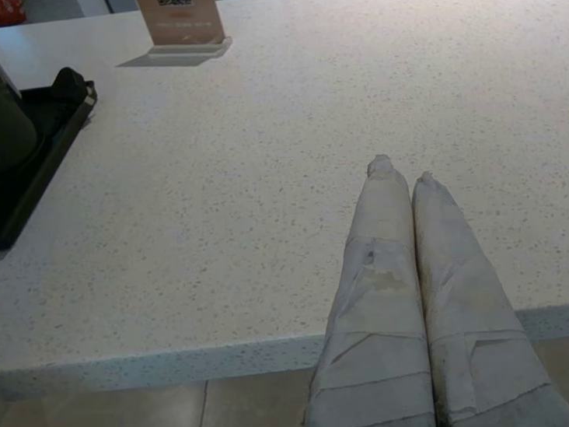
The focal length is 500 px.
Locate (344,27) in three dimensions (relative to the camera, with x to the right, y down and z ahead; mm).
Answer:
(77, -234, 629)

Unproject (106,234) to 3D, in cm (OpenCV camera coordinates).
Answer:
(-13.9, 1.7, 42.7)

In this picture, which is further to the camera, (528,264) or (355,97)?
(355,97)

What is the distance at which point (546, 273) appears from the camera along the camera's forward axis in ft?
1.02

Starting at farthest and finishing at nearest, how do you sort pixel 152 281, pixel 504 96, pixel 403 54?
pixel 403 54 → pixel 504 96 → pixel 152 281

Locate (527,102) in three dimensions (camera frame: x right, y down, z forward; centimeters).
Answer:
(23.0, -10.7, 44.6)

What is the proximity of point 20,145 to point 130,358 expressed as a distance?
0.836 ft

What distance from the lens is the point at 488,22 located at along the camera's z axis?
57.6 cm

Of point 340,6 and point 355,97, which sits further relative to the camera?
point 340,6

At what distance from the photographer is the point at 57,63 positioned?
69.6 centimetres

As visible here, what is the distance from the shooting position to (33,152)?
1.649ft

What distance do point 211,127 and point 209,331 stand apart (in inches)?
9.61

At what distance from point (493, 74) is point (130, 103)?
39.3 centimetres

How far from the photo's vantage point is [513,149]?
403 millimetres

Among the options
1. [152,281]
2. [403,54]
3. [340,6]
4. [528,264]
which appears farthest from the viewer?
[340,6]

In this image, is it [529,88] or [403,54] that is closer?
[529,88]

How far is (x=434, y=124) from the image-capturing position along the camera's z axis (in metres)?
0.45

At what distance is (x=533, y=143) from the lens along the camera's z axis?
0.40 meters

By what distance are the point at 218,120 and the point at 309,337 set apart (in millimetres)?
282

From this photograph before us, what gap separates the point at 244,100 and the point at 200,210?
0.17 metres

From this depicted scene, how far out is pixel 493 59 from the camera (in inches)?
20.20

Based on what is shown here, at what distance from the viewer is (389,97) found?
49.5 centimetres

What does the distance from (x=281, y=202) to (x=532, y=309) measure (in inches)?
8.20
